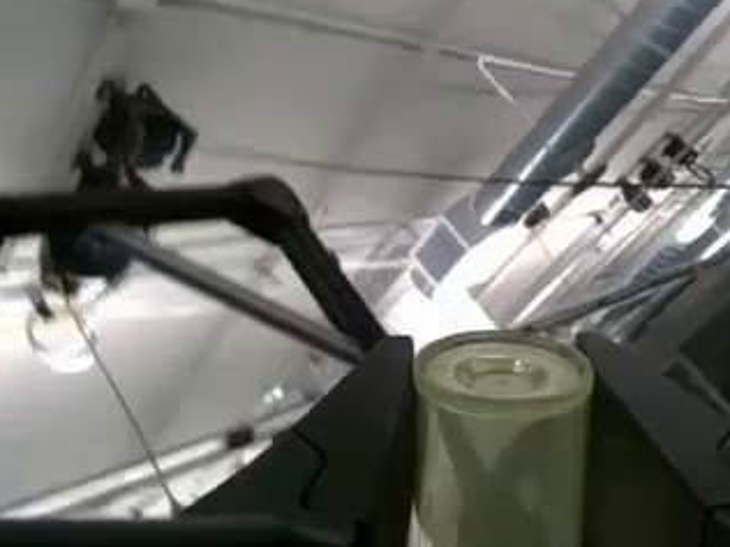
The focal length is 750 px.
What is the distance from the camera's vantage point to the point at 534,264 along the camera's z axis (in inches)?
172.54

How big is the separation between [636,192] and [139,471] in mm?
3005

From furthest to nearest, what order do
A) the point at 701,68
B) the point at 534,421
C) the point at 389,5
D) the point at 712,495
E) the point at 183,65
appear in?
the point at 701,68
the point at 389,5
the point at 183,65
the point at 534,421
the point at 712,495

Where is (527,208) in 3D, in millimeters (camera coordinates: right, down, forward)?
(778, -309, 3526)

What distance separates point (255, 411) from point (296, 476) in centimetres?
401.9

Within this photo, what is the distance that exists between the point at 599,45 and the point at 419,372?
327.2 centimetres

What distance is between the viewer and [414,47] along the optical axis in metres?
2.50

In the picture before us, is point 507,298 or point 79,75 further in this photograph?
point 507,298

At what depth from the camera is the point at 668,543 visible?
7.0 cm

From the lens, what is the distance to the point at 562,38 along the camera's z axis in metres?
2.86

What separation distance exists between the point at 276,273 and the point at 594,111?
1.43 m

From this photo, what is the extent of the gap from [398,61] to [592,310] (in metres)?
2.69

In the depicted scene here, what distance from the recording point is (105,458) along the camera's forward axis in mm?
3514

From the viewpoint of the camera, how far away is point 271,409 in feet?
13.29

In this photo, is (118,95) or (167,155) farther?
(167,155)

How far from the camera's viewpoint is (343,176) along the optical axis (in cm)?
291.1

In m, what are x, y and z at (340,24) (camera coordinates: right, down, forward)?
(-0.070, -0.747, 2.222)

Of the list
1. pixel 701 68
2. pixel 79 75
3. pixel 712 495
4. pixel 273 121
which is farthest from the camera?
pixel 701 68

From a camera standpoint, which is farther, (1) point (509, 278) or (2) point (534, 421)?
(1) point (509, 278)

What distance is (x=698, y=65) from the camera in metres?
3.52

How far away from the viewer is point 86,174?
2157mm

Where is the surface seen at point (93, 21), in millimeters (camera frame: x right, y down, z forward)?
(-650, -606, 1815)

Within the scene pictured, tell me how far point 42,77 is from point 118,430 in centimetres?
195.6
